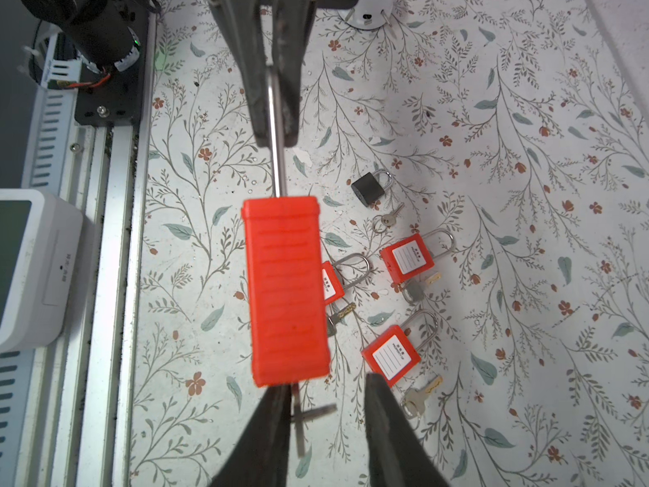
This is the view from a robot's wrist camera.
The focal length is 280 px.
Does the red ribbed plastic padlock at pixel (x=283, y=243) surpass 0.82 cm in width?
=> yes
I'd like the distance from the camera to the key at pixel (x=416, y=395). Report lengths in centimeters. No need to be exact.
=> 28 cm
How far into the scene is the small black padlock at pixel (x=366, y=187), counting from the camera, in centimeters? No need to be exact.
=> 34 cm
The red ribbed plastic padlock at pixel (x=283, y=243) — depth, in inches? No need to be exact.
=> 3 in
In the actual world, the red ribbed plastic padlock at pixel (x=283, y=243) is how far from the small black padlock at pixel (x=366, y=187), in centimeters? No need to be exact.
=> 27 cm
